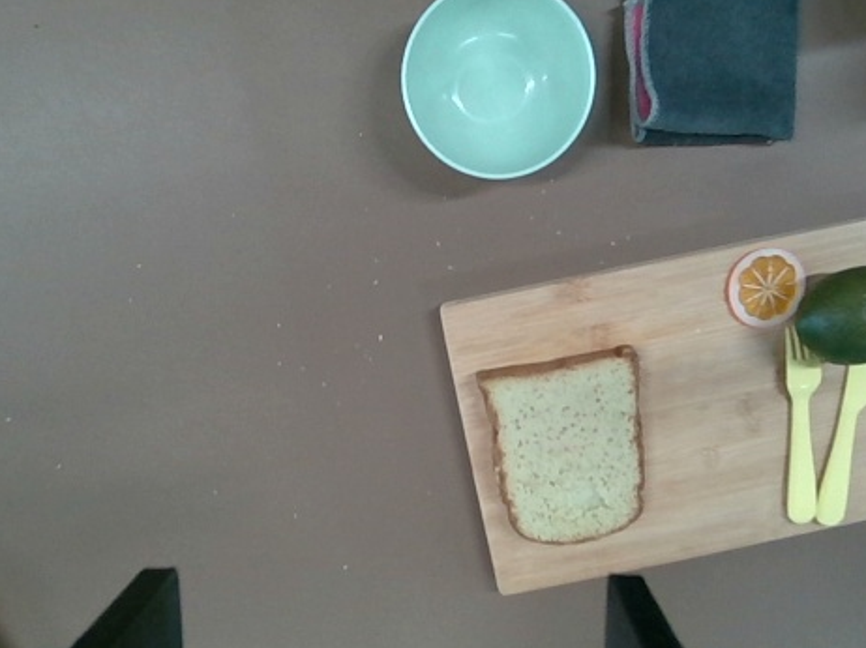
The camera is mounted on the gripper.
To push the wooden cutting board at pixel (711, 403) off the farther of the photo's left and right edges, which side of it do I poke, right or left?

right

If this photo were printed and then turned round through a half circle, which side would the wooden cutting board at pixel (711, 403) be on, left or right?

left

